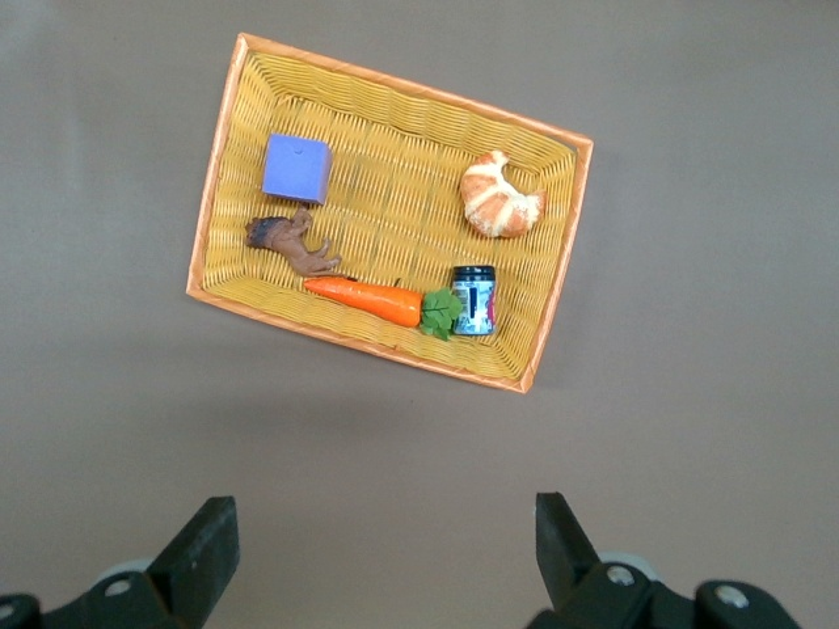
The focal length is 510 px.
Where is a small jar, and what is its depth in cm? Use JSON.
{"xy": [473, 285], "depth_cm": 56.8}
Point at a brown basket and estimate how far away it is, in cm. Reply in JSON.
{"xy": [403, 138], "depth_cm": 59.7}
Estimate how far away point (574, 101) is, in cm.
60.3
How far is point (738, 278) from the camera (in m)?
0.619
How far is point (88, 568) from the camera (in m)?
0.623
